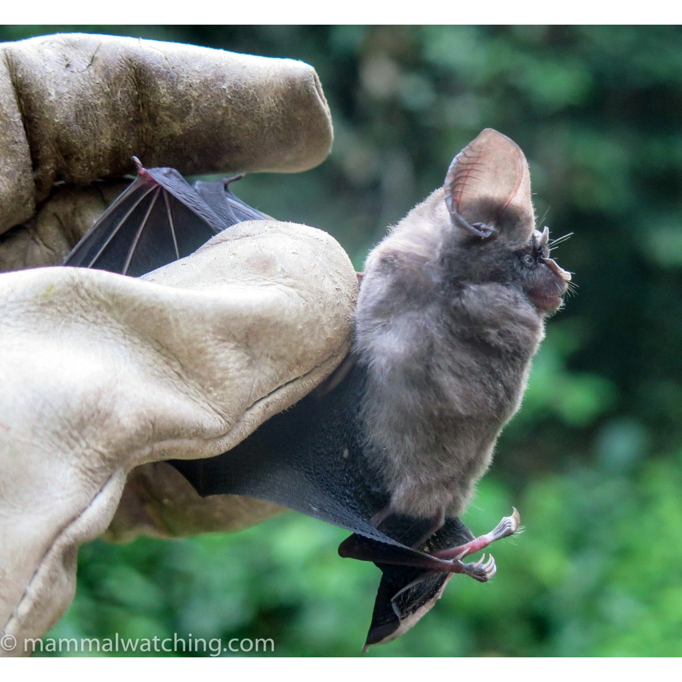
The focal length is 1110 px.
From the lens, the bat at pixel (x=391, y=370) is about 25 centimeters away.
